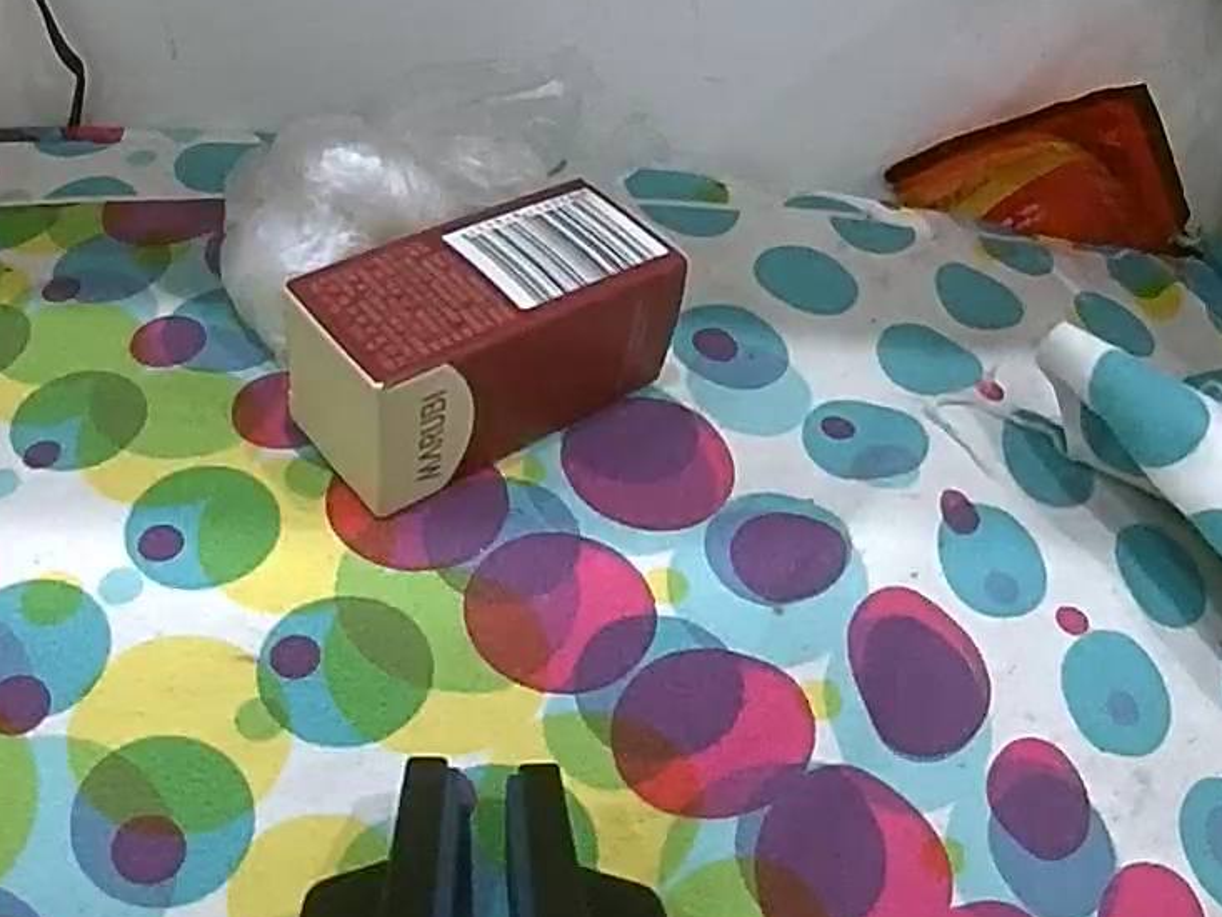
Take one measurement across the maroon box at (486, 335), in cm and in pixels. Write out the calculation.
True size: about 3.7 cm
Edges: (433, 230), (538, 435)
Size in the image = sqrt((538 - 433)^2 + (435 - 230)^2) = 230 px
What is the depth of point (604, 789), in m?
0.134
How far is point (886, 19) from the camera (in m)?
0.208
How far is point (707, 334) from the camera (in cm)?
19.7
